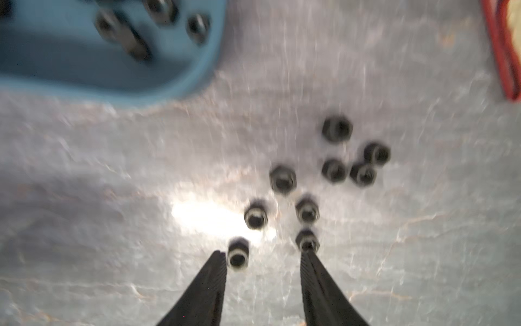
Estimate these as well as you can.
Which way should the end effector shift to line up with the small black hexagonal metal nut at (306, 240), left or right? right
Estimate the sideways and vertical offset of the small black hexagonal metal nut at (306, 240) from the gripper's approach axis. 1.8 in right, then 2.5 in down
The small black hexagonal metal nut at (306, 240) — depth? 7.3 in
